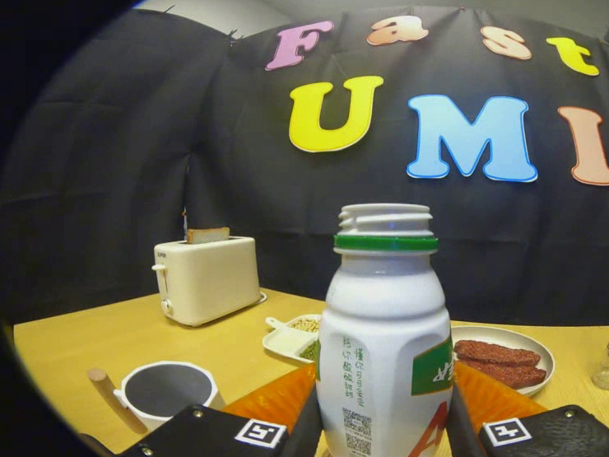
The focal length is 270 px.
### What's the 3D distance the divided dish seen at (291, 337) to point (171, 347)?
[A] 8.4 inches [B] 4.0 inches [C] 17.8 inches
A

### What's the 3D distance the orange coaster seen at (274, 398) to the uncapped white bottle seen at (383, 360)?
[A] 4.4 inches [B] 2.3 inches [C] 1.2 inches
B

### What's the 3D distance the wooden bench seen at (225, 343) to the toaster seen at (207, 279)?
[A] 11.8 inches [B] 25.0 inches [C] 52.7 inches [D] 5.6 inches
D

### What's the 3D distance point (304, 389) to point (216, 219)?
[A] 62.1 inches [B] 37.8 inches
B

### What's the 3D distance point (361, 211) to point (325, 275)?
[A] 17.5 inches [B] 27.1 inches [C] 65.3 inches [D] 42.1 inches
B

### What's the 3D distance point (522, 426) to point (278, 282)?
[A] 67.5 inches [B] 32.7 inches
B

